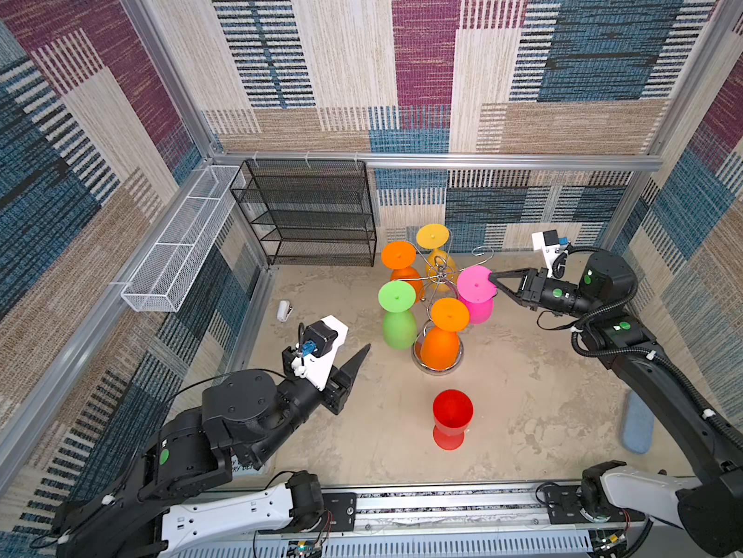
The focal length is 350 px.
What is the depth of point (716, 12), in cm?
74.4
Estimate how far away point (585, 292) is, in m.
0.577
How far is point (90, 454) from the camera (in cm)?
60.4
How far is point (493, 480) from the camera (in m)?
0.796
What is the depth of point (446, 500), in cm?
77.5
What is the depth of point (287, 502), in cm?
62.9
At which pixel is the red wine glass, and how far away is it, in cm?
(452, 413), 79.6 cm
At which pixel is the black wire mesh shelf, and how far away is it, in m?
(303, 212), 1.126 m
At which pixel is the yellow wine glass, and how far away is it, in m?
(442, 271), 0.741 m
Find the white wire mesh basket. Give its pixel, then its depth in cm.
(162, 278), 72.0 cm
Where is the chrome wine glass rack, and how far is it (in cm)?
(440, 371), 96.4 cm
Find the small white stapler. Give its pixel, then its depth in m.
(285, 308), 1.053 m
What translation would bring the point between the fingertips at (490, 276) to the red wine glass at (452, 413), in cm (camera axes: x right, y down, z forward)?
-6.1, 30.3, 11.8
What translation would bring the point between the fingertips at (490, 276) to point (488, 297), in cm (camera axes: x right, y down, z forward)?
-0.3, 4.0, -0.1
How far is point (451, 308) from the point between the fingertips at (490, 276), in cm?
9.7
